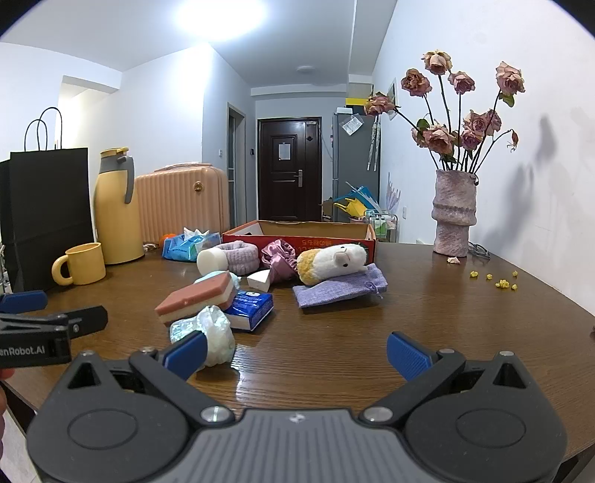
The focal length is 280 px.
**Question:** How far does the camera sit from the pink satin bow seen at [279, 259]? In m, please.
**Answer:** 0.470

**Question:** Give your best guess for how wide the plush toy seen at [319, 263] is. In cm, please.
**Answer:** 4.6

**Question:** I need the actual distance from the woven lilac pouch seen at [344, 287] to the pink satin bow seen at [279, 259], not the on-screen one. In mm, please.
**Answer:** 126

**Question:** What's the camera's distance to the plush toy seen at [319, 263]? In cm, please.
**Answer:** 42.6

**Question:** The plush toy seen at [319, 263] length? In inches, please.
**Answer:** 4.5

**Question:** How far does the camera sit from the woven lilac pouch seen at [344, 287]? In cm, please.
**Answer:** 40.6

